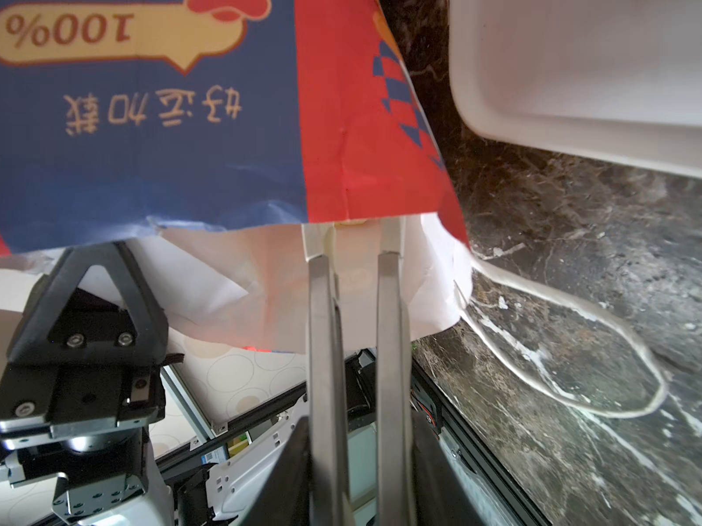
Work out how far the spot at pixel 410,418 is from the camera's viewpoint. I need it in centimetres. 7.7 centimetres.
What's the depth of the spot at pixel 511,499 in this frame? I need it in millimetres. The depth is 302 millimetres.
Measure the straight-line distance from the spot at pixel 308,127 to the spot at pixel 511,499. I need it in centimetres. The distance is about 38.7 centimetres.
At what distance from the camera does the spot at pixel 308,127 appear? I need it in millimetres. 91 millimetres, roughly.
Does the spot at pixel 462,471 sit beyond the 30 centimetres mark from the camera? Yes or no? yes
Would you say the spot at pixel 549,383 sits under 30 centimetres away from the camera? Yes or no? yes
